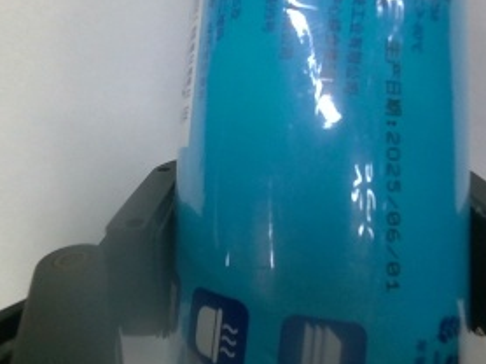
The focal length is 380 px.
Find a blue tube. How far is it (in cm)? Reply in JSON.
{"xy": [322, 167], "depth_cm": 5.9}
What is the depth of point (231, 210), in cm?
6.2
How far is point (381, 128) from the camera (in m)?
0.059
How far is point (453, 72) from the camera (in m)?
0.065
